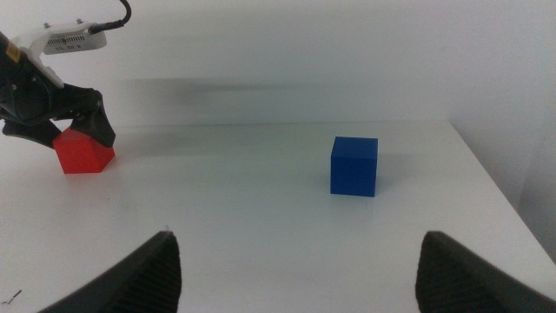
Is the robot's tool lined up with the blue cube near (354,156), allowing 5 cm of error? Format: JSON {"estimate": false}
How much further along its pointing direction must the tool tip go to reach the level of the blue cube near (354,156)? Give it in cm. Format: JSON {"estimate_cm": 29.9}
